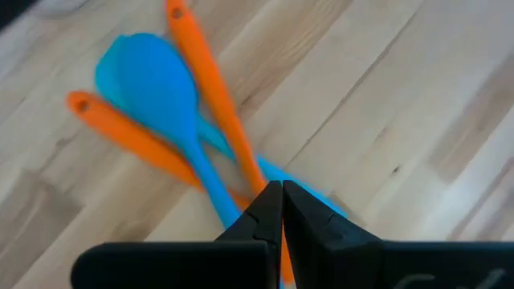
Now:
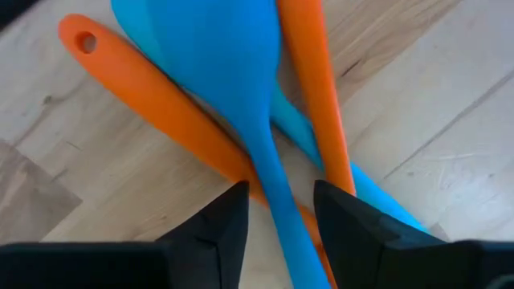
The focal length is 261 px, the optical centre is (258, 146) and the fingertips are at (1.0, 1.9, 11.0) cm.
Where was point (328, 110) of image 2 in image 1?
[234, 130]
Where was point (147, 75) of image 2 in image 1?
[120, 120]
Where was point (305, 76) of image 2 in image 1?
[216, 109]
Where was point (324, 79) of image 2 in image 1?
[227, 109]
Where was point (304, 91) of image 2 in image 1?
[218, 117]
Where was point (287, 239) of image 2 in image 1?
[223, 212]
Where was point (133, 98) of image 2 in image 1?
[113, 135]
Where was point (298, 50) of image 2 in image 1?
[209, 95]
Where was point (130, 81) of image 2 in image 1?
[110, 125]
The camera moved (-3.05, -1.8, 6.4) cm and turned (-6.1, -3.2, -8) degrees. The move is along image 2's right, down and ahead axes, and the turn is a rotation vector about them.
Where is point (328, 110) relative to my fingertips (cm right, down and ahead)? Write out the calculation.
Match in image 1: (234, 130)
Lens distortion: small
With the camera's turn undone = (234, 130) rotated by (6.1, 3.2, 8) degrees = (253, 100)
Parallax in x = 253 - 328 = -75 px
Pixels from centre = 253 - 258 = -5 px
Depth = (focal length * move right - pixels from centre * move ahead) / parallax = (261 * (-3.05) - (-5) * 6.4) / (-75) = (-796.05 - (-32)) / (-75) = -764.05 / (-75) = 10.2 cm
Right of the camera = (x - centre x) * depth / focal length = (328 - 258) * 10.2 / 261 = 2.7 cm
Down from the camera = (y - centre y) * depth / focal length = (110 - 146) * 10.2 / 261 = -1.4 cm
From the fingertips = (right, down, depth) - fingertips = (2.7, -1.4, 10.2) - (1.0, 1.9, 11.0) = (1.7, -3.3, -0.8) cm
Would the fingertips close on that exact spot? no
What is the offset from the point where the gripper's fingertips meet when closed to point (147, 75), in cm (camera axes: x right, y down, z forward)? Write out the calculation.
Match in image 1: (120, 120)
Lens distortion: small
With the camera's turn undone = (120, 120) rotated by (6.1, 3.2, 8) degrees = (142, 75)
Parallax in x = 142 - 147 = -5 px, too small to triangulate
Depth ≈ 9.3 cm
Right of the camera = (x - centre x) * depth / focal length = (147 - 258) * 9.3 / 261 = -4.0 cm
Down from the camera = (y - centre y) * depth / focal length = (75 - 146) * 9.3 / 261 = -2.5 cm
From the fingertips = (right, down, depth) - fingertips = (-4.0, -2.5, 9.3) - (1.0, 1.9, 11.0) = (-5.0, -4.4, -1.7) cm
Would the fingertips close on that exact spot? no
